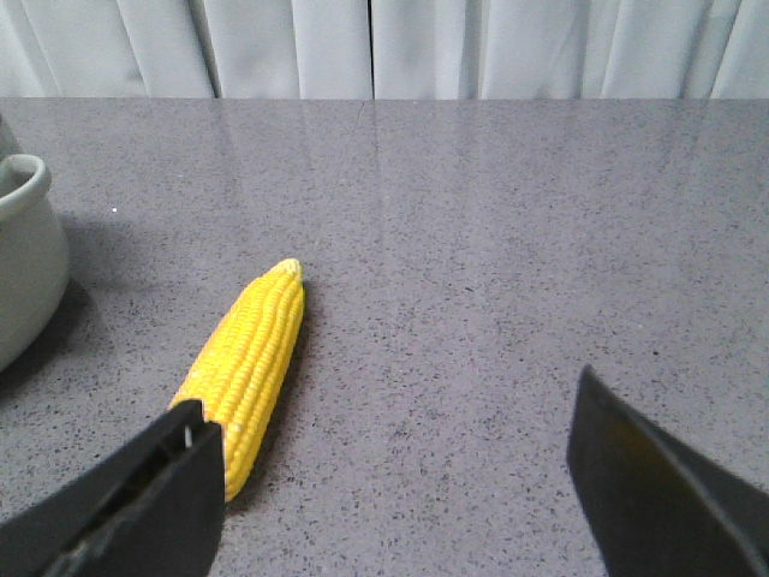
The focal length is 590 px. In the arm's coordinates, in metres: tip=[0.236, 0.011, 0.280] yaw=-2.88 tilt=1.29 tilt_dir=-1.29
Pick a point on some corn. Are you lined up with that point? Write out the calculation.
Corn: pixel (248, 368)
Going straight down, the gripper lands: below the picture
Error right in the picture ≈ -0.085 m
Error up in the picture ≈ 0.148 m
Picture right, in the arm's axes = (cos(yaw), sin(yaw)) = (cos(-2.88), sin(-2.88)) = (-0.966, -0.259)
Picture up, in the arm's axes = (-sin(yaw), cos(yaw)) = (0.259, -0.966)
Move = error right × picture right + error up × picture up = -0.085 × (-0.966, -0.259) + 0.148 × (0.259, -0.966) = (0.120, -0.121) m
Target = tip + move = (0.236, 0.011) + (0.120, -0.121) = (0.356, -0.110) m
Distance to move = √(0.120² + (-0.121)²) = 0.170 m
Lined up (within 0.02 m)? 0.170 ≥ 0.02, so no
